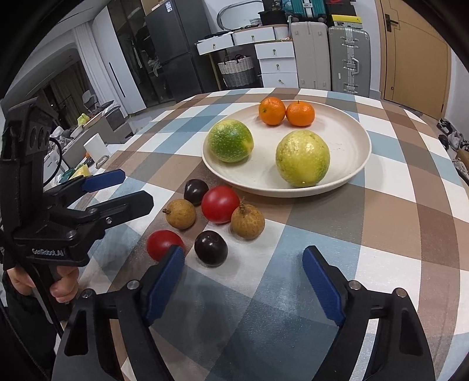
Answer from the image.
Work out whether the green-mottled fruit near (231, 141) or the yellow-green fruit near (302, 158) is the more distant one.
green-mottled fruit
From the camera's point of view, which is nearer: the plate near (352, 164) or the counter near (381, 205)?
counter
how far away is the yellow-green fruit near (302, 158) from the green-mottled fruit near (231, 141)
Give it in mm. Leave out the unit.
87
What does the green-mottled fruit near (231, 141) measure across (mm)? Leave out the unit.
56
